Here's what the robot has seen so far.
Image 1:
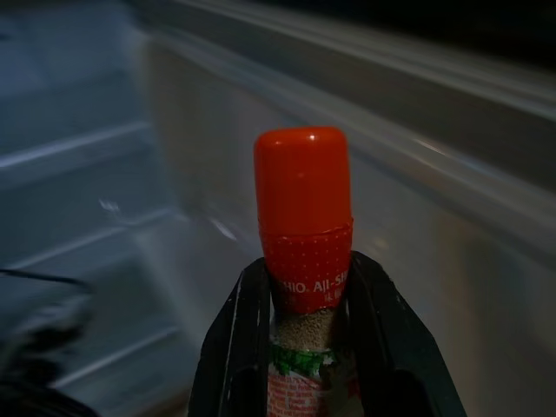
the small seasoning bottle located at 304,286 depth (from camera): 8.3 cm.
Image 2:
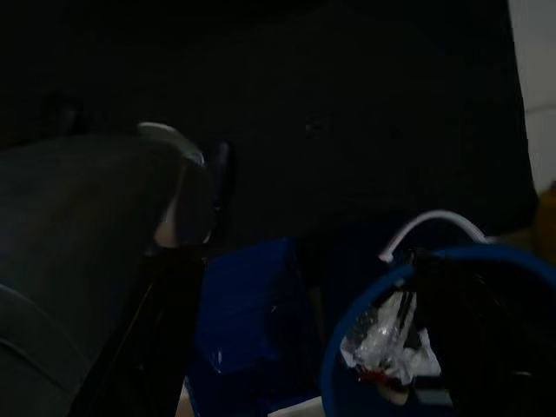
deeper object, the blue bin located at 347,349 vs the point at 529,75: The point at 529,75.
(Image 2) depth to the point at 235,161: 60.2 cm.
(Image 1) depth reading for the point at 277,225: 8.2 cm.
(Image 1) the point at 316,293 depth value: 8.3 cm.
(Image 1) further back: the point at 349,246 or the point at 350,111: The point at 350,111.
